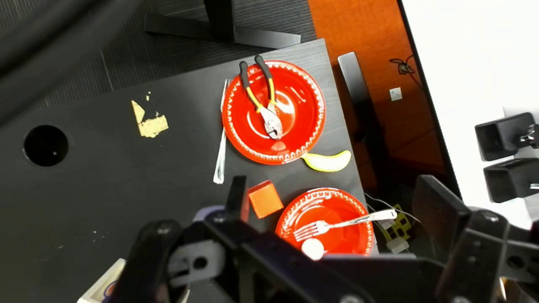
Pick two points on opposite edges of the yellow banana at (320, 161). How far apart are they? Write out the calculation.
Physical span: about 8.4 cm
Endpoints: (305, 163), (349, 160)
Span in the image = sqrt((349 - 305)^2 + (163 - 160)^2) = 44 px
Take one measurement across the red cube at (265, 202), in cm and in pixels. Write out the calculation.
Physical span: about 5.7 cm
Endpoints: (257, 184), (271, 213)
Span in the image = sqrt((271 - 257)^2 + (213 - 184)^2) = 32 px
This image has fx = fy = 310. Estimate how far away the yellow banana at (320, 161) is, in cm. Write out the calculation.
Depth = focal length * physical span / span in the image = 310 * 8.4 / 44 = 59.2 cm
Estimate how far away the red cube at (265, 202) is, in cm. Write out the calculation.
Depth = focal length * physical span / span in the image = 310 * 5.7 / 32 = 55.2 cm
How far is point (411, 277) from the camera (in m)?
0.087
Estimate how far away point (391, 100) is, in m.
1.427
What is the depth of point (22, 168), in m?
0.535
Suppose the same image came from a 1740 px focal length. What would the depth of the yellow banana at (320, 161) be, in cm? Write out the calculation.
Depth = focal length * physical span / span in the image = 1740 * 8.4 / 44 = 332.2 cm
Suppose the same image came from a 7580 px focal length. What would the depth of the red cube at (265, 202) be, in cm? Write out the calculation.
Depth = focal length * physical span / span in the image = 7580 * 5.7 / 32 = 1350.2 cm
